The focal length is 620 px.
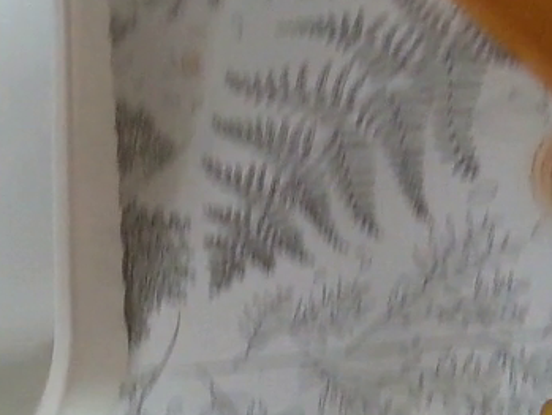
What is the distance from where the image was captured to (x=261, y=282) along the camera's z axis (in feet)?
0.749

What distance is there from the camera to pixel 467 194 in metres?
0.222

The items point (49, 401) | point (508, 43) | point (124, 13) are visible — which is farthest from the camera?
point (124, 13)

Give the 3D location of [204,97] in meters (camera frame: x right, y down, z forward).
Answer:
(-0.030, -0.046, 0.256)

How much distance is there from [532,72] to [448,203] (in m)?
0.056

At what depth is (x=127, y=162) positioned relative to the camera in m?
0.255

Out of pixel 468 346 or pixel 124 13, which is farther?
pixel 124 13

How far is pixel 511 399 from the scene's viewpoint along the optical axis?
7.88 inches

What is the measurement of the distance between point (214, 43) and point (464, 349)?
0.155m

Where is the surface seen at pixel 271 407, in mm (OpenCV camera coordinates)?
(-2, 69, 215)

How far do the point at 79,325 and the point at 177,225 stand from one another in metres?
0.074

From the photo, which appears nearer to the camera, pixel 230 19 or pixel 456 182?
pixel 456 182

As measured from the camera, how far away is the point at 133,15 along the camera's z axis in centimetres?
27.7

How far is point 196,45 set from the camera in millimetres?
265

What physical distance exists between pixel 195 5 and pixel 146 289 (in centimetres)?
12.6

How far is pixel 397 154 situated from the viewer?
23.1 centimetres

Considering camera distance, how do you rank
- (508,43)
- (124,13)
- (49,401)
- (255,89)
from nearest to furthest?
(49,401)
(508,43)
(255,89)
(124,13)

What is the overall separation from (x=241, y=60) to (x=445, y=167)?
93 mm

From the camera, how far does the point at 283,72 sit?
0.824 ft

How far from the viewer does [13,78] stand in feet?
0.904

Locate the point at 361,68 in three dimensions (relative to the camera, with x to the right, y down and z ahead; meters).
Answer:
(0.033, -0.054, 0.244)

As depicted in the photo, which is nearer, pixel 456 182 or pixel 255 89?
pixel 456 182

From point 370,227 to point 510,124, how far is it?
61mm
